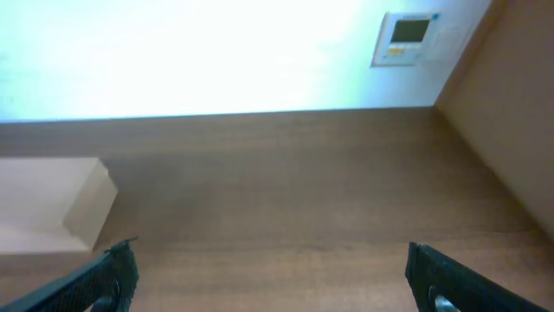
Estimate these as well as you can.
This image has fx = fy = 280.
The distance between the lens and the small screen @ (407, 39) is 679 mm.
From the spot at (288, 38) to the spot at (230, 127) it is 261 mm.
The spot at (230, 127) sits 733 mm from the camera.
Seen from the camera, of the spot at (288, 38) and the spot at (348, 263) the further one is the spot at (288, 38).
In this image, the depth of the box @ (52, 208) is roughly 422 mm.
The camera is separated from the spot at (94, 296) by 73 mm.
